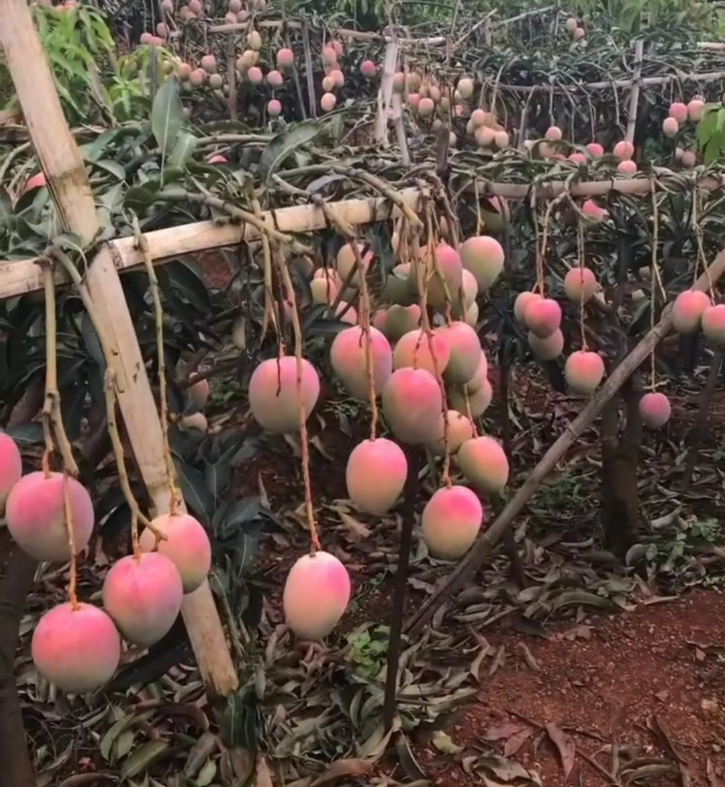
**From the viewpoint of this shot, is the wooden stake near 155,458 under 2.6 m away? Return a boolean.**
true

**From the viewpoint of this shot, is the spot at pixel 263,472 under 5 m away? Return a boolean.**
true

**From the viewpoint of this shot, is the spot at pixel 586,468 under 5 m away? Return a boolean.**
true

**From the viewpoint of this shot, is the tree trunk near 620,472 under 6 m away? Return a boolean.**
true

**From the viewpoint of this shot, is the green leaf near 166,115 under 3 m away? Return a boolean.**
true

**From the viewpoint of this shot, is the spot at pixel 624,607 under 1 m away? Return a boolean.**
false

